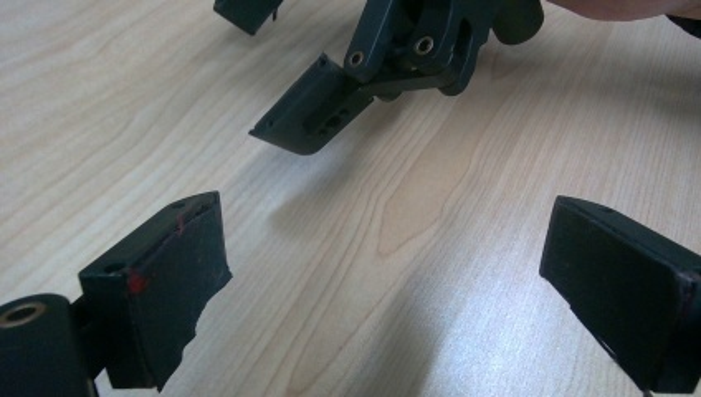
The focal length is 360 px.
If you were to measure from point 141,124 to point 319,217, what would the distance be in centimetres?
9.6

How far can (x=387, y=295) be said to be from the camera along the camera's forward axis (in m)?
0.137

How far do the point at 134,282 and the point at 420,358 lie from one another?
0.328ft

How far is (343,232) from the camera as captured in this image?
0.148 m

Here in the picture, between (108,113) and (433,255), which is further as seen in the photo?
(108,113)

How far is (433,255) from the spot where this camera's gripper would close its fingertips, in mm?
44

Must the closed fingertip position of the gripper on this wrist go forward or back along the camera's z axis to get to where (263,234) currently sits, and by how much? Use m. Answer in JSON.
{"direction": "forward", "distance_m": 0.031}

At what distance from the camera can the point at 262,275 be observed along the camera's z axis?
0.136 m

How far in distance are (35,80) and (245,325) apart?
0.162m

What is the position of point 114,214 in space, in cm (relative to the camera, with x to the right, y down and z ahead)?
(-9.5, 0.6, 14.3)

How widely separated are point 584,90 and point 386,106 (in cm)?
11.9

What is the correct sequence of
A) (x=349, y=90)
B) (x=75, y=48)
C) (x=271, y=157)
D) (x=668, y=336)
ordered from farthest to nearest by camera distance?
(x=75, y=48) > (x=271, y=157) > (x=349, y=90) > (x=668, y=336)

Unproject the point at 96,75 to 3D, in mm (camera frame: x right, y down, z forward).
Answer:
(-127, -62, 178)

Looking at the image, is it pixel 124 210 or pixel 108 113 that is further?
pixel 108 113

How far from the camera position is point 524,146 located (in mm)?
179

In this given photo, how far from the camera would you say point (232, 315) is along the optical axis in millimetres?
128

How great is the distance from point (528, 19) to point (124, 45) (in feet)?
0.692

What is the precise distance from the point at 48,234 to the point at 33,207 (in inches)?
0.59

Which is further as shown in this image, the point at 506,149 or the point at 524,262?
the point at 506,149

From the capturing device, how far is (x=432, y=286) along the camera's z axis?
140 mm

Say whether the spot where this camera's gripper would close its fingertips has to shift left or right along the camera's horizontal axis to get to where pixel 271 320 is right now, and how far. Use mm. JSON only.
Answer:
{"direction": "left", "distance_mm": 38}

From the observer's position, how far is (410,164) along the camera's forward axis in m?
0.168

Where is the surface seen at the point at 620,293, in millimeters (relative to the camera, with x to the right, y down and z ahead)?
(54, 19, 71)

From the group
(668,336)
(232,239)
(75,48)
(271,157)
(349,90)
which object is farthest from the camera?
(75,48)

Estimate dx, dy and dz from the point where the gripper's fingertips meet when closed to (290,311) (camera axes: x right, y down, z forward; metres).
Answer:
(-0.032, 0.034, 0.017)

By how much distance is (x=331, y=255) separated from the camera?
0.143 meters

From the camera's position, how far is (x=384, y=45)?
10.5 cm
